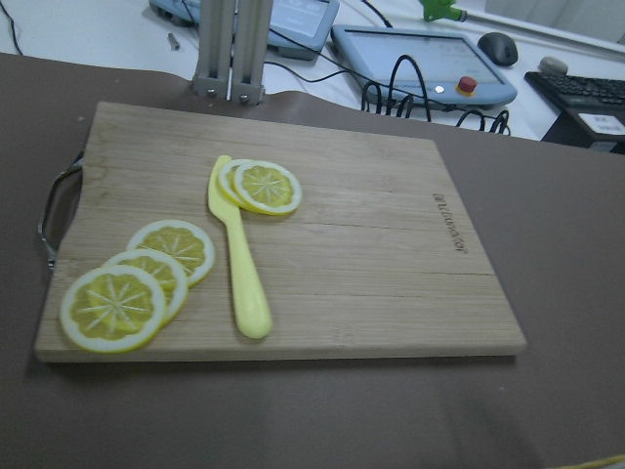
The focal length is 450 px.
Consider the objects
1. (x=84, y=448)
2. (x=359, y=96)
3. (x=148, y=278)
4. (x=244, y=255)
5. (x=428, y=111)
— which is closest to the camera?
(x=84, y=448)

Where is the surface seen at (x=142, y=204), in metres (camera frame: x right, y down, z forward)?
(-0.125, -0.024, 0.331)

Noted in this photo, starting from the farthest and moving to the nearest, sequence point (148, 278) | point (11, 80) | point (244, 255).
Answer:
1. point (11, 80)
2. point (244, 255)
3. point (148, 278)

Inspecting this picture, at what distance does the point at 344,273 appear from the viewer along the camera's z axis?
331 millimetres

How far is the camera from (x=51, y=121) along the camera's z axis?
37.9cm

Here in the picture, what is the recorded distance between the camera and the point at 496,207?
42.8 cm

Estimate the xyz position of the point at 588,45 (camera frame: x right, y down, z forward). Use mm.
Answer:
(576, -401, 945)

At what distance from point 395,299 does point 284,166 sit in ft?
0.470

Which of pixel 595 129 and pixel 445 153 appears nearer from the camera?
pixel 445 153

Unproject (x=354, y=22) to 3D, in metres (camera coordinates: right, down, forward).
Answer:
(0.070, -0.366, 0.776)

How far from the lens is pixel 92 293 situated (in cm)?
27.2

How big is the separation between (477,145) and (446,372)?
0.857ft

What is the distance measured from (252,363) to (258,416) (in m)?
0.033

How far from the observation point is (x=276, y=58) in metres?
0.686

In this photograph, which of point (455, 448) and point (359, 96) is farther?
point (359, 96)

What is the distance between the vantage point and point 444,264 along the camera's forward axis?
0.357 m

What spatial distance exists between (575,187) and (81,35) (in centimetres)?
64.7

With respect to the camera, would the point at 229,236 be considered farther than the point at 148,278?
Yes

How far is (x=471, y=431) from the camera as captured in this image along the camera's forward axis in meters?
0.301

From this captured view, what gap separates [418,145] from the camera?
1.435ft

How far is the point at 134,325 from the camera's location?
0.882 ft

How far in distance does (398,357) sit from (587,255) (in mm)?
227

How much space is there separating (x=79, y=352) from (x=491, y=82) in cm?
71.3
